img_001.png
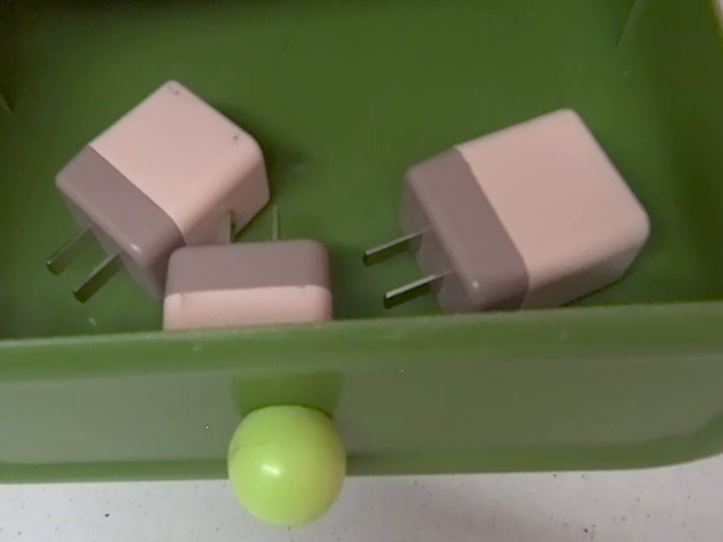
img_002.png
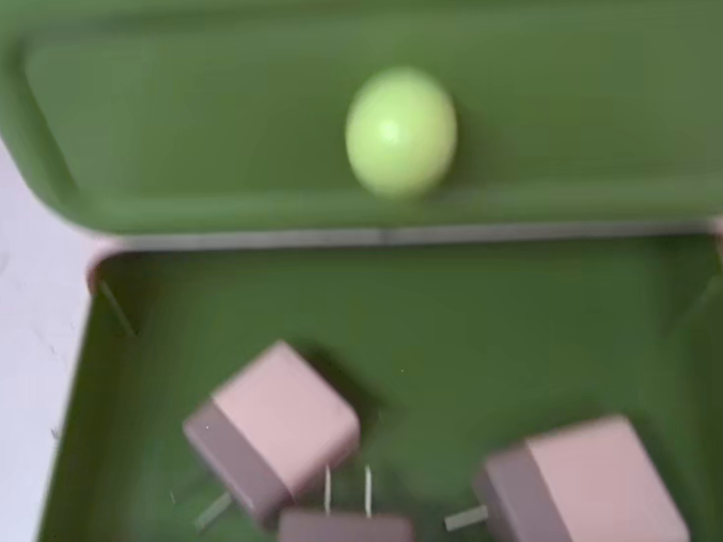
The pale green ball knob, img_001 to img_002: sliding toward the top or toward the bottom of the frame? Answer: Toward the top
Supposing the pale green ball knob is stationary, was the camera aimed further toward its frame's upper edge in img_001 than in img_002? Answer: Yes
